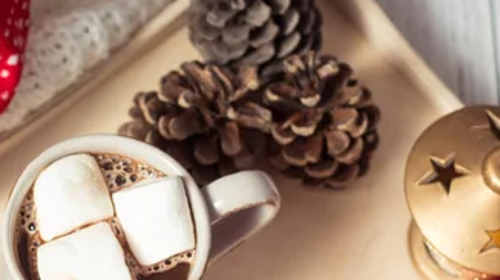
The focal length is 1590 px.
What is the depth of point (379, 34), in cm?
76.7
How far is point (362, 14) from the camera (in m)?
0.769
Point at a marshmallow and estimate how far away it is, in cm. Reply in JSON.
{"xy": [85, 271], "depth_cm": 62.2}
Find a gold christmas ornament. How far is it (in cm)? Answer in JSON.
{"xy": [491, 196], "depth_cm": 67.3}
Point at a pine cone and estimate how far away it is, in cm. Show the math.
Pixel: (204, 120)
Opposite edges: (131, 109), (269, 127)
Apparent span = sqrt((269 - 131)**2 + (127 - 109)**2) = 139 px
Actual span ~ 6.3 cm
Distance from the camera = focal length * actual span / apparent span = 1590 * 6.3 / 139 = 72.1 cm
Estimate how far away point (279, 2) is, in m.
0.731
